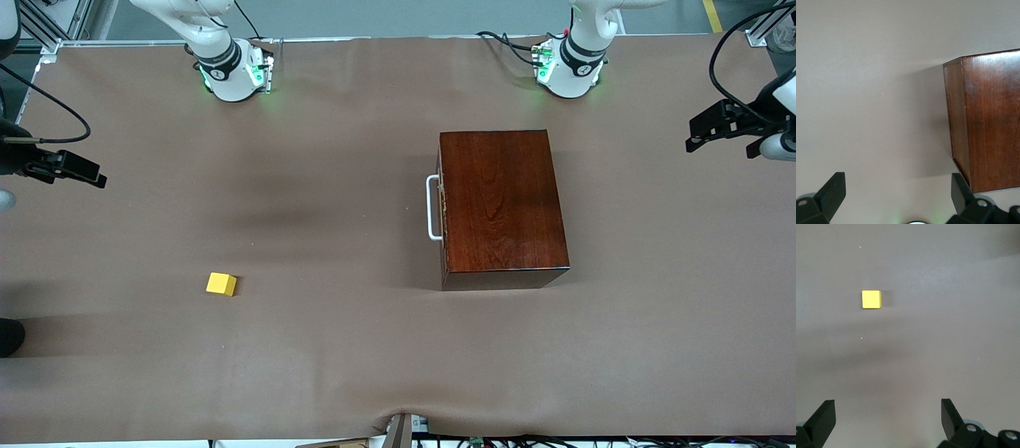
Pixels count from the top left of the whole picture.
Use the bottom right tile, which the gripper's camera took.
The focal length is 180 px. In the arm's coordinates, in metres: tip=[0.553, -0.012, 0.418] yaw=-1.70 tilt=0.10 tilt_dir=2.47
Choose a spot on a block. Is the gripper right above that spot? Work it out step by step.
Block: at (871, 299)
Where the gripper would land: (902, 328)
Error right in the image: about -0.085 m
Error up in the image: about 0.093 m
Image right, in the arm's axes = (cos(yaw), sin(yaw)) = (cos(-1.70), sin(-1.70)) = (-0.129, -0.992)
Image up, in the arm's axes = (-sin(yaw), cos(yaw)) = (0.992, -0.129)
Move = error right * image right + error up * image up = -0.085 * (-0.129, -0.992) + 0.093 * (0.992, -0.129) = (0.103, 0.072) m
New position = tip + move = (0.553, -0.012) + (0.103, 0.072) = (0.656, 0.060) m
Length of the move = sqrt(0.103^2 + 0.072^2) = 0.126 m
Lined up (within 0.02 m)? 0.126 >= 0.02, so no
